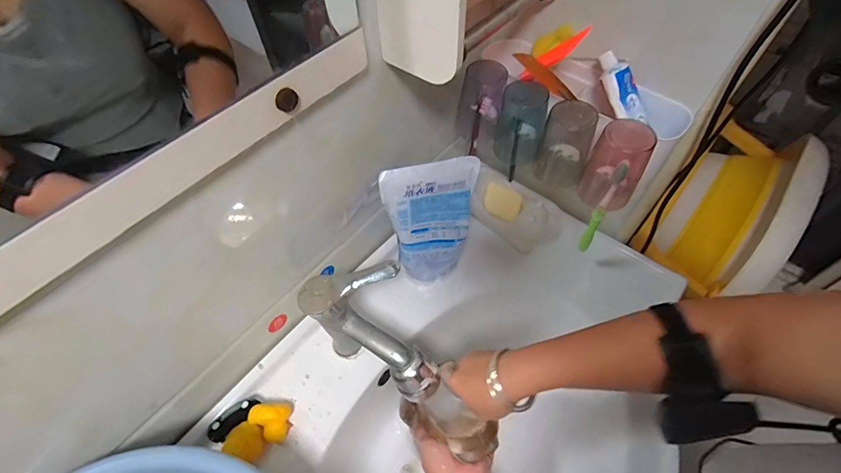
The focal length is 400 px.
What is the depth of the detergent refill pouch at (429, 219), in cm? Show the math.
Endpoints: (430, 162), (430, 283)
Real size ≈ 16.8 cm
Size in the image = 283 − 162 = 121 px
Depth = focal length × real size ÷ size in the image = 400 × 16.8 ÷ 121 = 55.5 cm
